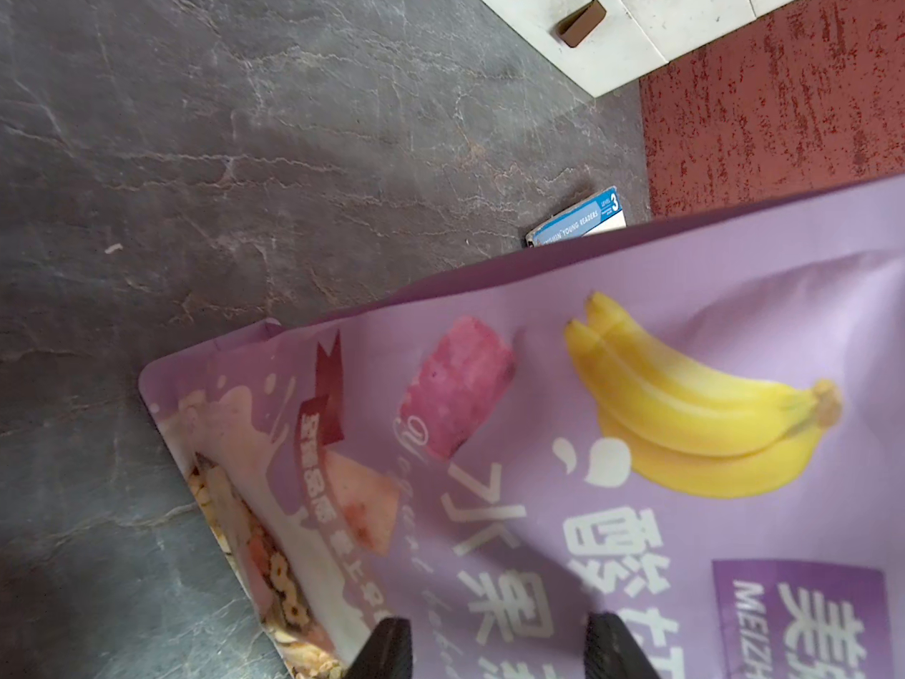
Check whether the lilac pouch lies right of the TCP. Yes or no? Yes
